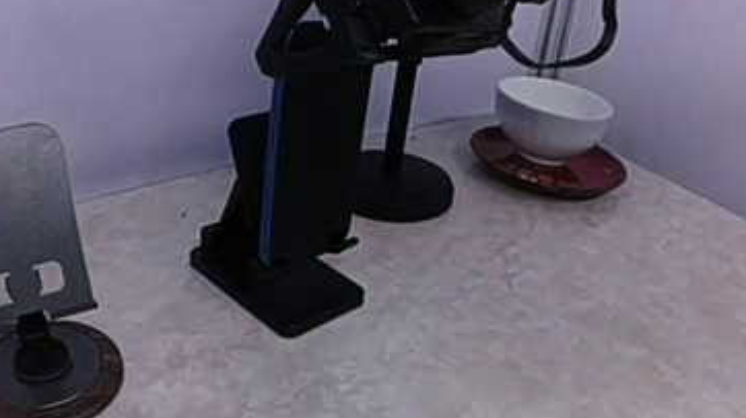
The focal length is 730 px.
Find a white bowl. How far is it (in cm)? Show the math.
Position in the image: (557, 120)
Edges: (497, 111), (604, 133)
Apparent size = sqrt((604 - 497)^2 + (133 - 111)^2) = 109 px
Physical size ≈ 10.6 cm
Depth = focal length * physical size / apparent size = 730 * 10.6 / 109 = 71.0 cm
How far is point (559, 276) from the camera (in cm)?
55.5
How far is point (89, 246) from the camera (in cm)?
47.5
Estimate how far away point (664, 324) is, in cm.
52.2
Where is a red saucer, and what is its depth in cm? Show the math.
Position in the image: (598, 171)
Edges: (474, 153), (624, 181)
Apparent size = sqrt((624 - 474)^2 + (181 - 153)^2) = 153 px
Physical size ≈ 14.8 cm
Depth = focal length * physical size / apparent size = 730 * 14.8 / 153 = 70.6 cm
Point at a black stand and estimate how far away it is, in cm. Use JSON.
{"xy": [404, 188], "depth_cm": 60.4}
